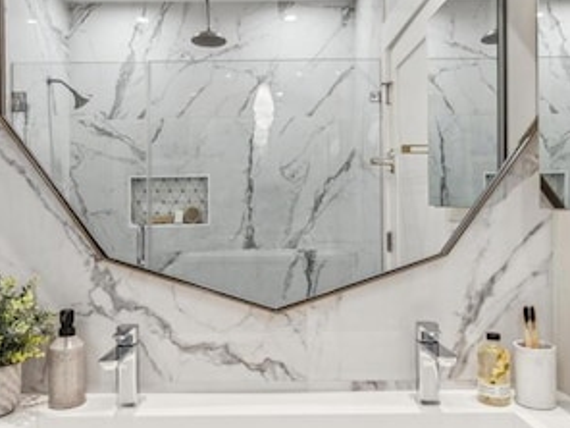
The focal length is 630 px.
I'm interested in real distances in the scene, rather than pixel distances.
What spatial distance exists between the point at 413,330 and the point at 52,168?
0.73m

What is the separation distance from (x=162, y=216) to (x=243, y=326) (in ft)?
0.83

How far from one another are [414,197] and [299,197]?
0.69ft

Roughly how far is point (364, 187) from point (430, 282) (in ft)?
0.72

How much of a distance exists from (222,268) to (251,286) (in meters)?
0.06

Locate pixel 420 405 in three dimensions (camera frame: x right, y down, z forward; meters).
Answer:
(0.23, 0.33, 1.09)

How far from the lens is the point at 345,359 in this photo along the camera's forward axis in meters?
1.18

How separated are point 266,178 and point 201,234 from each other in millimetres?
157

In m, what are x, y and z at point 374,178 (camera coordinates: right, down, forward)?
(0.16, -0.06, 1.14)

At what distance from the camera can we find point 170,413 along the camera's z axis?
3.49 ft

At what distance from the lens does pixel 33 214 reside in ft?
3.82

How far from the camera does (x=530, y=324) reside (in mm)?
1105

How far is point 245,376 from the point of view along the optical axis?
3.85ft

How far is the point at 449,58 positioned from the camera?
1145 millimetres

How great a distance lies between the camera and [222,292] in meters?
1.16

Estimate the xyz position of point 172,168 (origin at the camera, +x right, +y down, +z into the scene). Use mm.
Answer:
(-204, -82, 1138)

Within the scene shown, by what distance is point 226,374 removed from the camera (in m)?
1.17

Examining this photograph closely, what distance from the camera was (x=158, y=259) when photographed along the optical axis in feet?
3.79
